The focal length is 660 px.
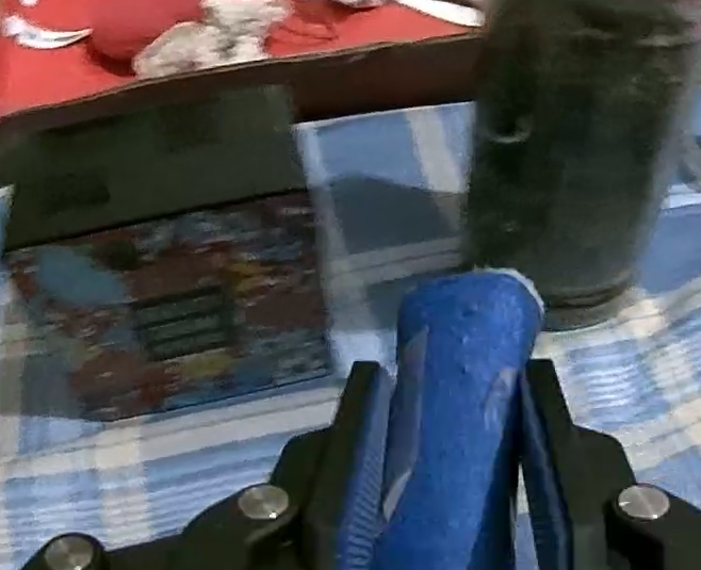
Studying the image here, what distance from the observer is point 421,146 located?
0.228 metres

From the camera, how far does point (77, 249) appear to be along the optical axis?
12.2cm

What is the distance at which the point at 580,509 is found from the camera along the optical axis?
0.257 feet

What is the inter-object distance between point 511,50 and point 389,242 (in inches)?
3.34

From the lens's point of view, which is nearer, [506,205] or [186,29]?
[506,205]

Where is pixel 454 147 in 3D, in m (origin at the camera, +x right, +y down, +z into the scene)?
(0.037, -0.049, 0.230)

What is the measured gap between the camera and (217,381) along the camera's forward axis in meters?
0.164

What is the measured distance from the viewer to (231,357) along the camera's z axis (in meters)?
0.159

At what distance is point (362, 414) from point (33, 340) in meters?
0.125

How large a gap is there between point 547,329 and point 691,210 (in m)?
0.082

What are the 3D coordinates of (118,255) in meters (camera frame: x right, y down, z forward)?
(-0.047, -0.005, 0.126)

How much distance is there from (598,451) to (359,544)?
3.7 centimetres

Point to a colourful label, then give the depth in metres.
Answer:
[172,264], 0.132 metres

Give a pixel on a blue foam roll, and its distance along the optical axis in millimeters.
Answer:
(458, 433), 109 millimeters

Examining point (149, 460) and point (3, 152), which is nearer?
point (149, 460)

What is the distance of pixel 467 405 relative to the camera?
0.367 ft

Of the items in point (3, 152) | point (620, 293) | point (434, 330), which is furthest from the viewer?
point (3, 152)

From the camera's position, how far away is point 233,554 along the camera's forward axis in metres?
0.075

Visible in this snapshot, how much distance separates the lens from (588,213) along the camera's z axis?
15.1cm
